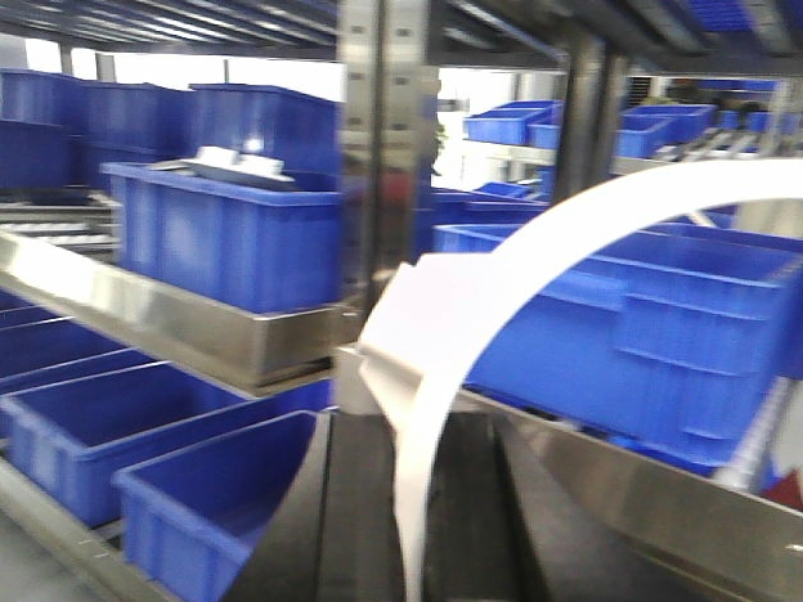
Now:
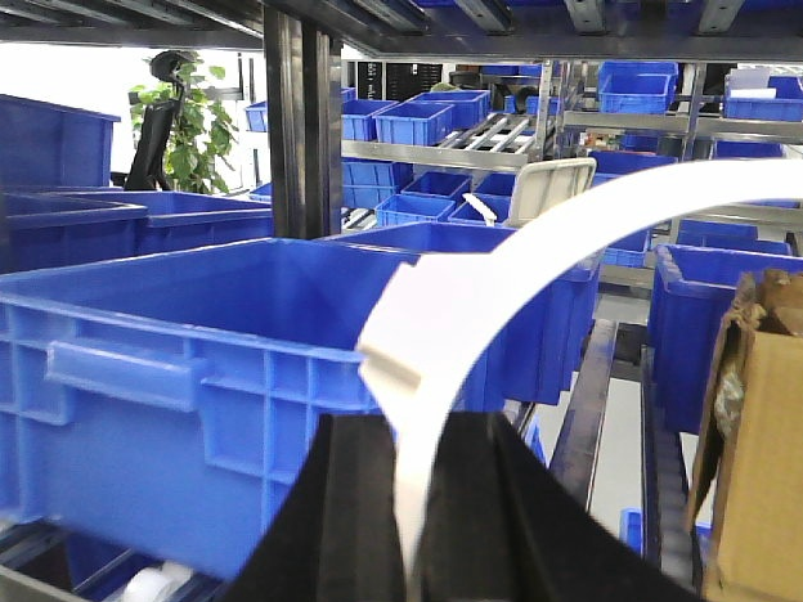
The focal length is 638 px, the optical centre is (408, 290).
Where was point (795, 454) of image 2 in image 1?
out of view
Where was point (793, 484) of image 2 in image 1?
out of view
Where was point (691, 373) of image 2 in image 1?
out of view
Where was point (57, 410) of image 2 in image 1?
hidden
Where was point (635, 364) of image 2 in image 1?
out of view
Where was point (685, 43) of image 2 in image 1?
out of view
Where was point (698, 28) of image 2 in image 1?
out of view
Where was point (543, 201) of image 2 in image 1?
[767, 222]
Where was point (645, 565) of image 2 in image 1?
on the gripper
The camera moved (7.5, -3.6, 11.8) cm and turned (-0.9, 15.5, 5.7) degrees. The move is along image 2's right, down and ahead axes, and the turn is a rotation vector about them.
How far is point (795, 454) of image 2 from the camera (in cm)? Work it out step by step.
Match in image 1: out of view, so can't triangulate
Depth by eye: about 32.9 cm
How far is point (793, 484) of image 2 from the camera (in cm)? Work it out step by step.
Match in image 1: out of view, so can't triangulate
Depth by eye: about 33.3 cm
